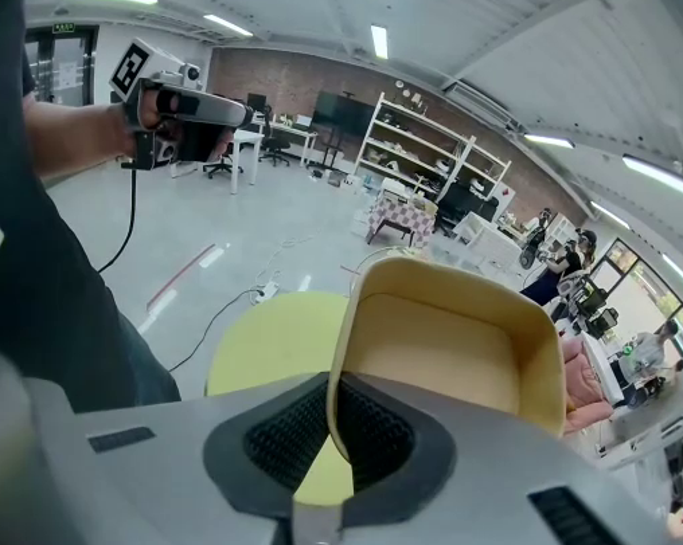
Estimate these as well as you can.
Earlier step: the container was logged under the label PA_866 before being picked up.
Which one is less deep in the scene, the spot at pixel (x=192, y=368) or the table near (x=265, y=344)?
Answer:
The table near (x=265, y=344).
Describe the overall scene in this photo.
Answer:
A gripper holds the edge of an open yellowish container above a round yellow-green surface in a large, bright indoor workspace. Someone at the left holds a handheld device with a black-and-white marker on it, and other people are at the right. Shelves and desks stand near a brick wall in the background.
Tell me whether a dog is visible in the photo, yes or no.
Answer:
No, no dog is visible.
Which is further into the scene, the spot at pixel (x=157, y=359) or the spot at pixel (x=338, y=193)?
Answer:
The spot at pixel (x=338, y=193).
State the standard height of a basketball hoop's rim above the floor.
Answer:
10 feet (about 3.05 metres).
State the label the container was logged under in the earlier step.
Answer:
The container was logged under the label PA_866.
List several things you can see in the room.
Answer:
There are shelves, desks, a large dark screen, a pink chair, ceiling lights, cables and several people.
